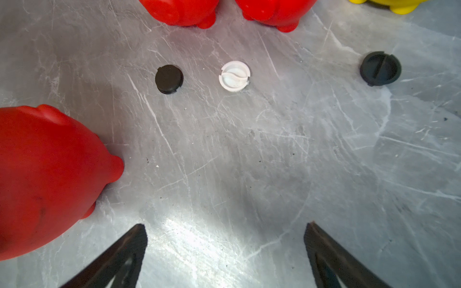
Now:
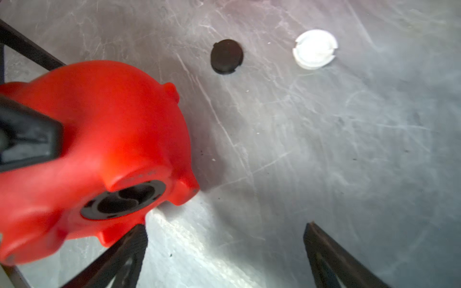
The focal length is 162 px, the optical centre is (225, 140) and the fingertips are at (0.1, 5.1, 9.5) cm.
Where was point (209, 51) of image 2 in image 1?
[155, 74]
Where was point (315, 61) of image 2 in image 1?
[235, 85]
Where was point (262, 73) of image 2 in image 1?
[197, 94]
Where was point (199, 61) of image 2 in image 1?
[147, 82]
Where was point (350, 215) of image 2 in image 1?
[255, 203]
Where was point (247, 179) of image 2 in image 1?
[183, 180]
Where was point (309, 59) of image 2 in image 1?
[231, 84]
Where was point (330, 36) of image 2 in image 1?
[246, 67]
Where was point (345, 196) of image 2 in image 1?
[252, 189]
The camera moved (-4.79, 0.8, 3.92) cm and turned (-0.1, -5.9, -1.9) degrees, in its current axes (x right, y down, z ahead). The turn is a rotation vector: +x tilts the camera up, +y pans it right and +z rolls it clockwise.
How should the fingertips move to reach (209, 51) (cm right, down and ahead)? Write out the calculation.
In image 1: (155, 74)
Lens distortion: small
With the camera's turn undone = (155, 74) rotated by (0.1, 5.9, 1.9) degrees = (176, 74)
Disparity in x = 176 - 209 = -33 px
Pixels from centre = 176 - 225 = -49 px
Depth = (focal length × move right - pixels from centre × move ahead) / disparity = (162 × (-4.79) - (-49) × 3.92) / (-33) = (-775.98 - (-192.08)) / (-33) = -583.9 / (-33) = 17.7 cm
Right of the camera ≈ -1.8 cm
Down from the camera ≈ -9.1 cm
From the fingertips = (right, down, depth) - fingertips = (-1.8, -9.1, 17.7) - (0.1, 5.1, 9.5) = (-1.9, -14.2, 8.2) cm
Between the fingers? no
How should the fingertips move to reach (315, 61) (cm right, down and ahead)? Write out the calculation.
In image 1: (235, 85)
Lens distortion: small
With the camera's turn undone = (235, 85) rotated by (0.1, 5.9, 1.9) degrees = (254, 85)
Disparity in x = 254 - 315 = -61 px
Pixels from centre = 254 - 225 = 29 px
Depth = (focal length × move right - pixels from centre × move ahead) / disparity = (162 × (-4.79) - 29 × 3.92) / (-61) = (-775.98 - 113.68) / (-61) = -889.66 / (-61) = 14.6 cm
Right of the camera ≈ 8.1 cm
Down from the camera ≈ -6.7 cm
From the fingertips = (right, down, depth) - fingertips = (8.1, -6.7, 14.6) - (0.1, 5.1, 9.5) = (8.0, -11.8, 5.1) cm
Between the fingers? no
